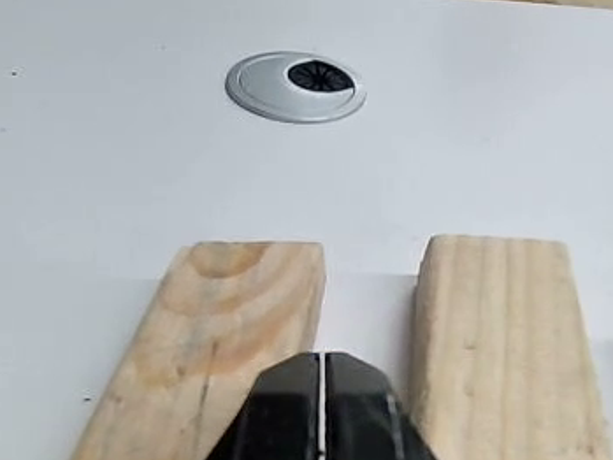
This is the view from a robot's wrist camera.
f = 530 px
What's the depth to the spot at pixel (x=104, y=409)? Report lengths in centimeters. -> around 10.4 cm
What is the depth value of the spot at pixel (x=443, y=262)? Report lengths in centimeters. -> around 14.1 cm
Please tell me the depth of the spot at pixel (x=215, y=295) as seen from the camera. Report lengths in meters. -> around 0.128 m
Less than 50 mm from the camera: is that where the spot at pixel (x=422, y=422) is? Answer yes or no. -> no
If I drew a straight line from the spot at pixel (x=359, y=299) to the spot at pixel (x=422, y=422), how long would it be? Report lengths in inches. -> around 2.2 in
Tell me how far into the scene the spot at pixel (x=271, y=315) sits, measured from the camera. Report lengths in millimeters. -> around 124 mm
